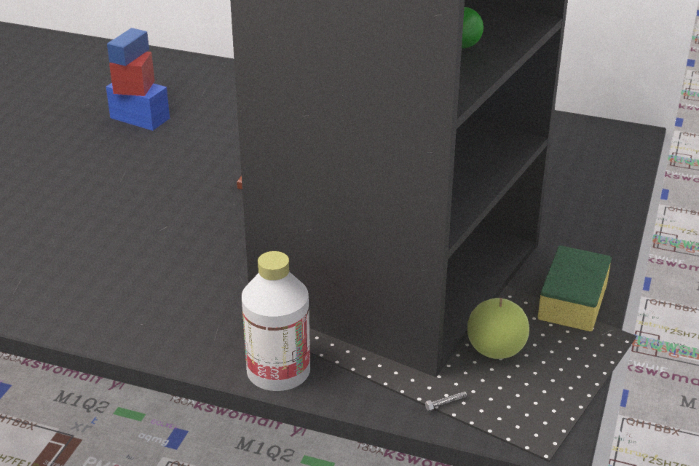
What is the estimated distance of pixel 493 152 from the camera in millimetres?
1212

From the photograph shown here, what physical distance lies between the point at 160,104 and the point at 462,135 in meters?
0.511

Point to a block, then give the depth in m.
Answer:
(140, 107), 1.551 m

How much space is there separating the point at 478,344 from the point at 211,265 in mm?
345

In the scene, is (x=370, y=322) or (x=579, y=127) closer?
(x=370, y=322)

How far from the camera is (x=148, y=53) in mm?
1547

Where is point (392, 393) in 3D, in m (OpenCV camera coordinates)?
(0.043, 0.163, 1.126)

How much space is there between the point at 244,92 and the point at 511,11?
30.4 cm

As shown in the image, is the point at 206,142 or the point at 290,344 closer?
the point at 290,344

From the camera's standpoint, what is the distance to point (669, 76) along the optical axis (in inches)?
60.16

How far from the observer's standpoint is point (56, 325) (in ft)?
3.979

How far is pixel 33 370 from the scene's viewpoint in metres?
2.263

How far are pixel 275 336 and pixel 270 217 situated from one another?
0.438 ft

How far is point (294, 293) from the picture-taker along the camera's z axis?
3.549 feet

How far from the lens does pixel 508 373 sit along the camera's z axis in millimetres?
1147

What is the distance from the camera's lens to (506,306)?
1144 millimetres

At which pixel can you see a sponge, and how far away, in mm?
(574, 288), 1199 mm

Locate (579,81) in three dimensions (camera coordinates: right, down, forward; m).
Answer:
(0.328, -0.216, 1.576)

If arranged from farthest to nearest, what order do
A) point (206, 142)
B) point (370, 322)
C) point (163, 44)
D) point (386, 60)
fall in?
1. point (163, 44)
2. point (206, 142)
3. point (370, 322)
4. point (386, 60)
